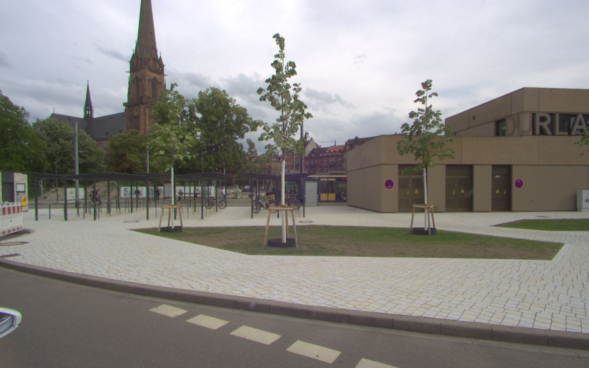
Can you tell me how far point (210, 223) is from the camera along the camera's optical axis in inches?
629

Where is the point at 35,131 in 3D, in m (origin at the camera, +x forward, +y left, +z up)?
(60.81, 49.45, 9.55)

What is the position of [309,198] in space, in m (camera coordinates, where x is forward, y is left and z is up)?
(27.08, -1.31, -1.21)

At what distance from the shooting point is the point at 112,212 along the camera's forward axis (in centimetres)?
2125

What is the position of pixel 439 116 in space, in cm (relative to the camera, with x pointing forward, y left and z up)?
(1198, -555, 247)

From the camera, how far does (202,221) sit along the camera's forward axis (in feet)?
54.7

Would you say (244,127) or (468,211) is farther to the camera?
(244,127)

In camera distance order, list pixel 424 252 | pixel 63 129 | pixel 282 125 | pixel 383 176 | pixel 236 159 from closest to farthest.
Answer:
pixel 424 252 → pixel 282 125 → pixel 383 176 → pixel 236 159 → pixel 63 129

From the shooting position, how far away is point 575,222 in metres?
15.3

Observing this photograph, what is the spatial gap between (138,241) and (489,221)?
1546 centimetres

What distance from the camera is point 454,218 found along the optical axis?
1657 centimetres

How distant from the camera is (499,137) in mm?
19322

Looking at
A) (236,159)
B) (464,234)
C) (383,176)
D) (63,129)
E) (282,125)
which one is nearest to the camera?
(282,125)

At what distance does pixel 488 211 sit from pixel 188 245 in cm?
1843

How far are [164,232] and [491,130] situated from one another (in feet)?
73.5

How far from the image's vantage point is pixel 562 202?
64.2ft

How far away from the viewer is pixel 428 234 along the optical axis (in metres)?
11.7

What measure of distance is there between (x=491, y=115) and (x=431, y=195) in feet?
28.1

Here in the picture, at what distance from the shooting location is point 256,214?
65.9 ft

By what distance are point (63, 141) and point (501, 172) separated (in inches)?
3006

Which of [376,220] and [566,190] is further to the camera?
[566,190]

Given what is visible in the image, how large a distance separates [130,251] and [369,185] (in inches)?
646

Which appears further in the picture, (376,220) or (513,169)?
(513,169)
